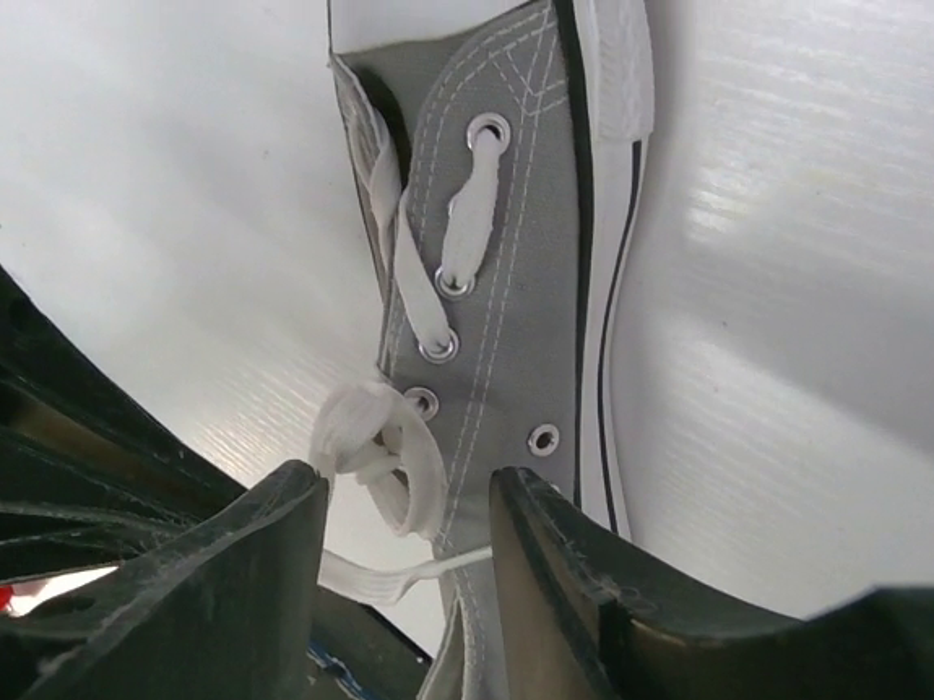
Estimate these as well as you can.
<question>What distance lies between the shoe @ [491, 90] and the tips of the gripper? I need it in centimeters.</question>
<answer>Around 8.4 cm, I'd say.</answer>
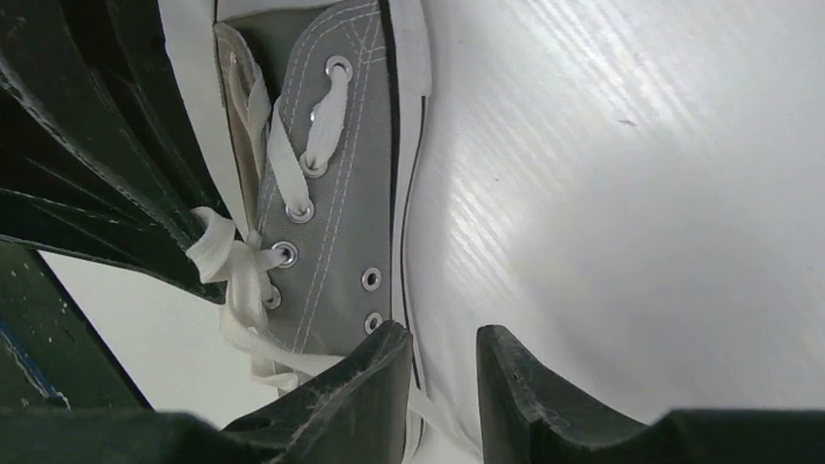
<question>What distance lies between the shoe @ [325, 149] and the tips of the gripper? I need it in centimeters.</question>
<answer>Around 7.6 cm, I'd say.</answer>
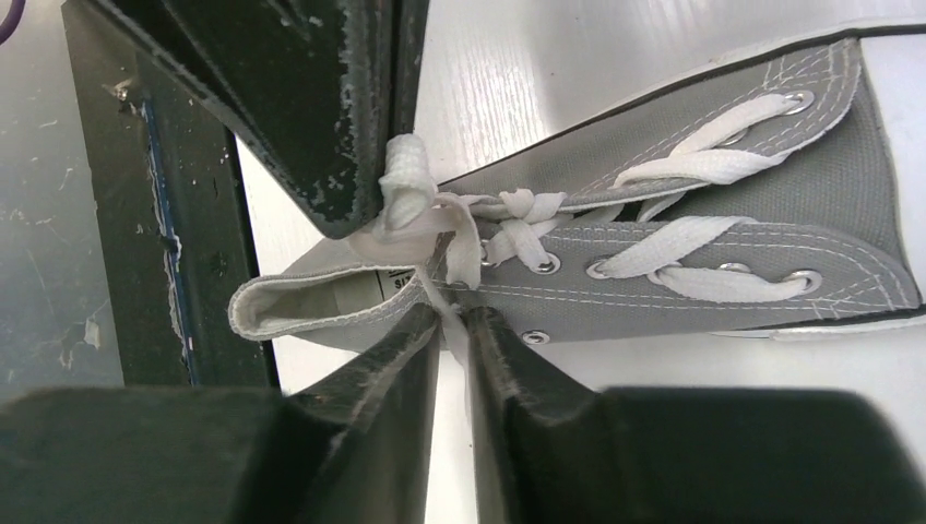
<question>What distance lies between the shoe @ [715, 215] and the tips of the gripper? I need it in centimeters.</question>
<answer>Around 8.1 cm, I'd say.</answer>
